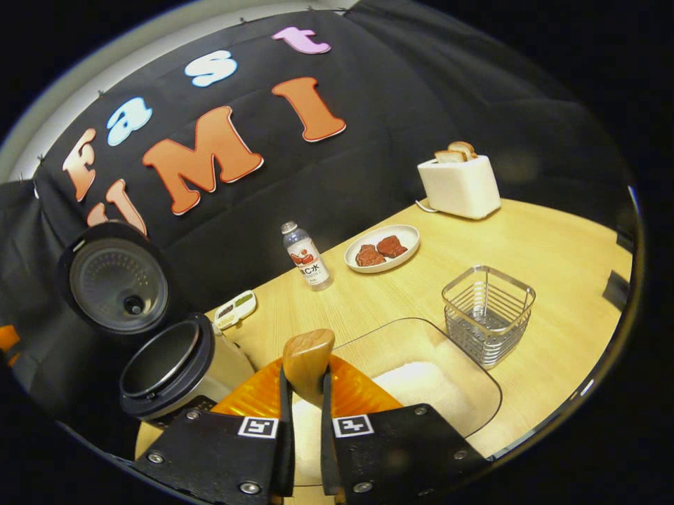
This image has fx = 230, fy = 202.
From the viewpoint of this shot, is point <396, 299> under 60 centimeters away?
yep
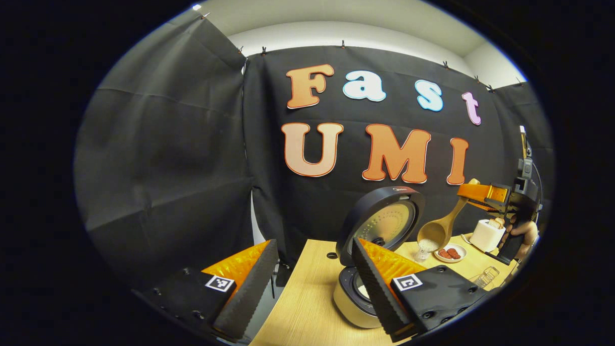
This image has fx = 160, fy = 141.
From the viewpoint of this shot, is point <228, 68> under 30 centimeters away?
nope
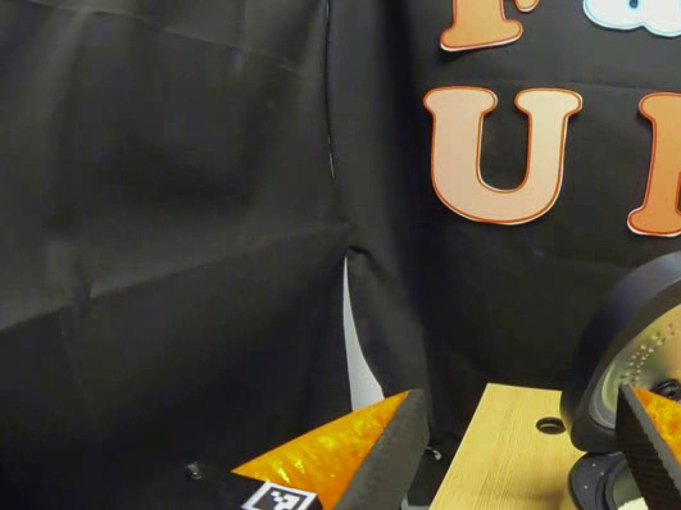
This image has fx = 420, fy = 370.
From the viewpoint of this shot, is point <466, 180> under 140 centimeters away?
yep
